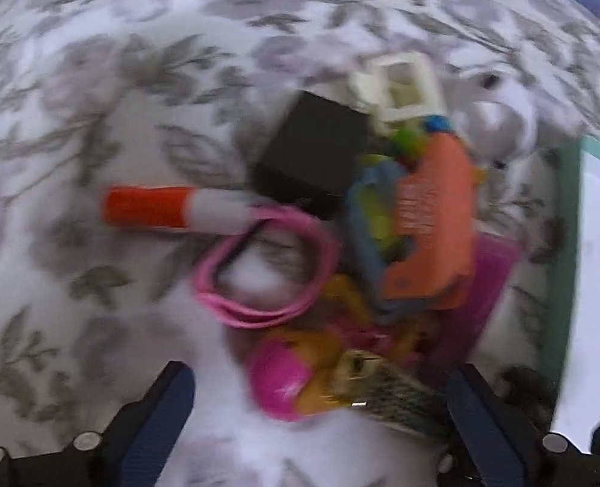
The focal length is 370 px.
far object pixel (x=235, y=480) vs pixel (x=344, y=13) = Pixel (x=344, y=13)
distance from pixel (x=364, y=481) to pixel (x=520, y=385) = 8.7 cm
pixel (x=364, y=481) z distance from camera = 14.8 cm
